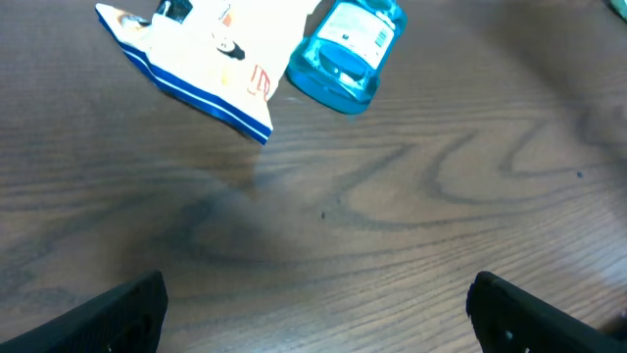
Which one's further back, pixel (174, 17) or pixel (391, 61)?
Pixel (391, 61) is further.
What's the depth of pixel (265, 96) in this frame?
Pixel (265, 96) sits about 8.5 inches away.
What is the direct line distance between pixel (539, 98) and pixel (66, 281)?
roughly 18.9 inches
I'd like the distance from the camera to pixel (110, 133).
8.4 inches, roughly.
